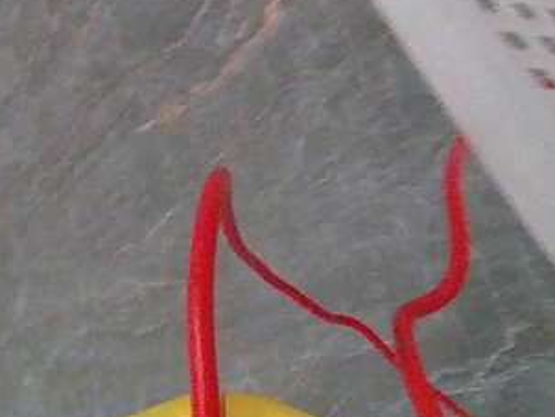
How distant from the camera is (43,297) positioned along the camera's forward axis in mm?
414

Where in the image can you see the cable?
(203, 312)

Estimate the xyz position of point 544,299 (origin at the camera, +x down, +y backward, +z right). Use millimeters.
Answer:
(28, -233, 83)

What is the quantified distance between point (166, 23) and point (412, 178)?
0.162 meters

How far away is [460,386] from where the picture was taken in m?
0.250

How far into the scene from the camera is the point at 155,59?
14.25 inches

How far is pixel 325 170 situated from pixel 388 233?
0.038 m

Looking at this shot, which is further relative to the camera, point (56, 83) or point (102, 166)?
point (56, 83)

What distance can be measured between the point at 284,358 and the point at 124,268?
11.1cm

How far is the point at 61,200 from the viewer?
0.408 m

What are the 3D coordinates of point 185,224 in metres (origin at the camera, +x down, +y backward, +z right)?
(0.007, -0.341, -0.044)

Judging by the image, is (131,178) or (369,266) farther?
(131,178)

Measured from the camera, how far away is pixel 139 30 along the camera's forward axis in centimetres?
37.1

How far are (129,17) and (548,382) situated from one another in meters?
0.269

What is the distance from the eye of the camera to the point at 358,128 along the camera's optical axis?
11.03 inches

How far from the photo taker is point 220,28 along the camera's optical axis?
13.11 inches

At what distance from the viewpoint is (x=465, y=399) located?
9.76 inches
